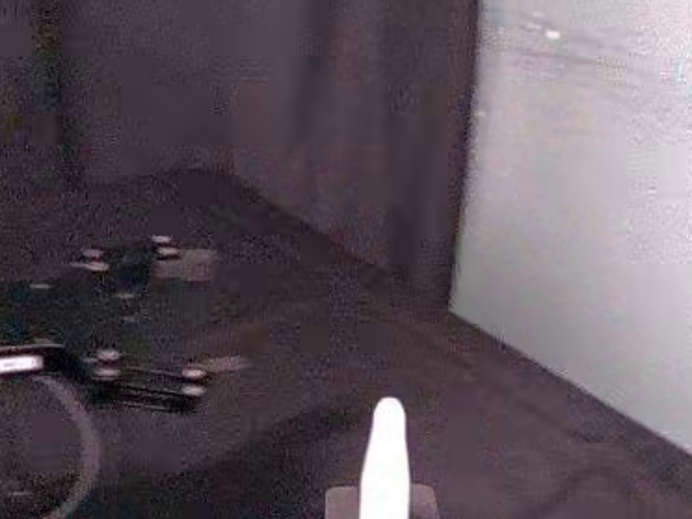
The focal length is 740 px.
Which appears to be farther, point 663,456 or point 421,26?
point 421,26

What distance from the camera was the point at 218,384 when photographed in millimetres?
530

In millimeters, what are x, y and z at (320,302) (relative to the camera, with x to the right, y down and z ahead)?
(-22, 36, 633)

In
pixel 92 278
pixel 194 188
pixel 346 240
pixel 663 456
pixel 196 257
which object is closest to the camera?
pixel 92 278

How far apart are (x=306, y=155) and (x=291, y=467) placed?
539mm

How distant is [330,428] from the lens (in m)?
0.49

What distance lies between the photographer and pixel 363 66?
2.927ft

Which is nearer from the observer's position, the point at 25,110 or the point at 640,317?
the point at 25,110

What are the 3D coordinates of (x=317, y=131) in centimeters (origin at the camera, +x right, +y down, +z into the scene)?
(-3.7, -16.2, 91.9)

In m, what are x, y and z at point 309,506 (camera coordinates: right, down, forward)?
(-0.021, 0.145, 0.432)

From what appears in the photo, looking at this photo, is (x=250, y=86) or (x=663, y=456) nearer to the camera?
(x=663, y=456)

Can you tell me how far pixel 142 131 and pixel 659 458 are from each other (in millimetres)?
638

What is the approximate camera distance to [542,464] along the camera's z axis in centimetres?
46.9

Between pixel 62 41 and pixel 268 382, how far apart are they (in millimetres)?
454

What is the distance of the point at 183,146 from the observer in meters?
0.88

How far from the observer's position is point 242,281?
65.7 cm

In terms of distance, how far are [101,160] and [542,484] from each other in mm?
612

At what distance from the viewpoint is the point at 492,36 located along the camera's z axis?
0.89 metres

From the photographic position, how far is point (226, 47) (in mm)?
842

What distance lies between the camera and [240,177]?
36.52 inches

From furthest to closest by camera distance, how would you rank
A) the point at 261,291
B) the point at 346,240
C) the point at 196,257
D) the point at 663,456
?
1. the point at 346,240
2. the point at 261,291
3. the point at 663,456
4. the point at 196,257

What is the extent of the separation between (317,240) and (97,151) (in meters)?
0.29

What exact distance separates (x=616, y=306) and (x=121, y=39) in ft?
2.08
